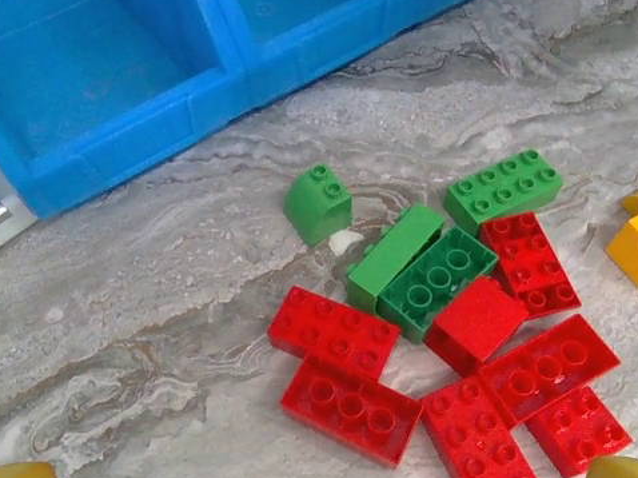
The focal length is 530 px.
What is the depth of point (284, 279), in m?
0.315
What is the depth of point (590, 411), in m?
0.245
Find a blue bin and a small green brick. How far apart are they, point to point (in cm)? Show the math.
Blue bin: pixel (83, 75), depth ≈ 40.6 cm
Small green brick: pixel (318, 206), depth ≈ 30.6 cm
Difference in the image plane ≈ 21.8 cm
Depth difference = 40.6 − 30.6 = 10.0 cm
Total distance = √(difference in the image plane² + depth difference²) = √(21.8² + 10.0²) = 24.0 cm
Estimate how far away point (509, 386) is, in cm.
25.5
